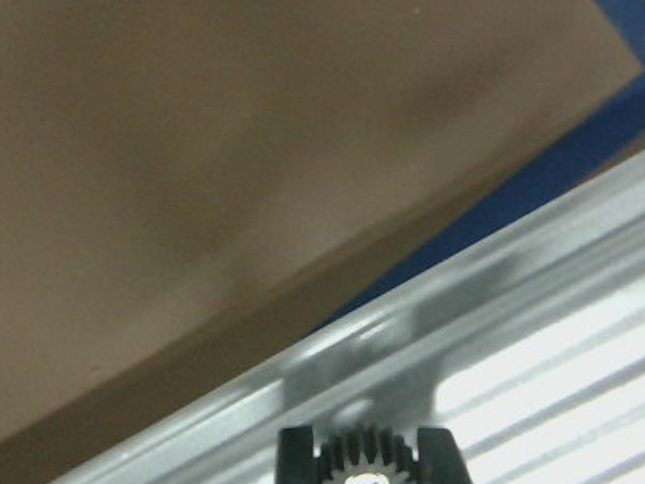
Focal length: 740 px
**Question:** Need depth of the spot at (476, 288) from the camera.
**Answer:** 6.2 in

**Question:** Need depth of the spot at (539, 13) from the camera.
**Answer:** 5.7 in

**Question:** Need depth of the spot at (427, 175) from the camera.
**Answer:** 6.1 in

